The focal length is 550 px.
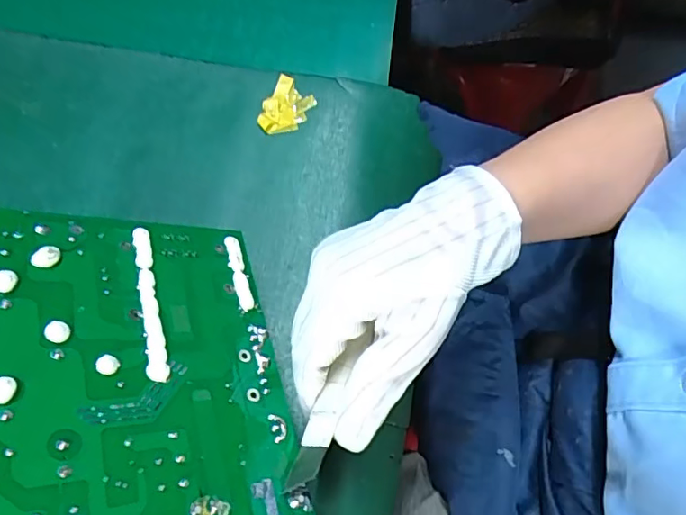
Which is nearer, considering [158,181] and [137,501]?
[137,501]

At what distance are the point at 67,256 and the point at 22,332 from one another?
44mm

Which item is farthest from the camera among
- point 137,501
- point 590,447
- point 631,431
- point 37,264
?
point 590,447

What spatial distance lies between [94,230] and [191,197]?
0.119 metres

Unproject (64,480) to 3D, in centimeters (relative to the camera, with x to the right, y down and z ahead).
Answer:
(-10.4, 8.3, 20.6)

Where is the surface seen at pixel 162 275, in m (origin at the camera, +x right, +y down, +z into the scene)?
(-0.092, 0.009, 0.278)

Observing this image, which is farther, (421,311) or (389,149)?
(389,149)

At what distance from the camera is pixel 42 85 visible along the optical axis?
0.418 metres

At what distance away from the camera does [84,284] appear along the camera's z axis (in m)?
0.254

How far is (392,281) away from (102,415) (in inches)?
5.42

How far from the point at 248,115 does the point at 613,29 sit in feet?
2.119

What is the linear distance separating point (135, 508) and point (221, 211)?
215 millimetres

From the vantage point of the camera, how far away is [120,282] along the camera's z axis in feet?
0.868

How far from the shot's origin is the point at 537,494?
0.415 m

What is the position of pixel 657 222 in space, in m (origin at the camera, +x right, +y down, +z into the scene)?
(0.192, -0.021, 0.335)

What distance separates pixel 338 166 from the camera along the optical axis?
404 millimetres

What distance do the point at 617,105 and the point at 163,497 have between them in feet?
1.162

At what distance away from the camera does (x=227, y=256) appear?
0.308 meters

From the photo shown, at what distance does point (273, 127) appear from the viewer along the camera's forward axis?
1.361ft

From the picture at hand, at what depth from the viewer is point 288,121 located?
0.417 m

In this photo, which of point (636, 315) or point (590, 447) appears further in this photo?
point (590, 447)

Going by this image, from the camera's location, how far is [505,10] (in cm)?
74.3

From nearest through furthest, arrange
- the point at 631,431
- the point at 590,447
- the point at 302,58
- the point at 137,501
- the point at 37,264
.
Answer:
the point at 137,501
the point at 37,264
the point at 631,431
the point at 590,447
the point at 302,58
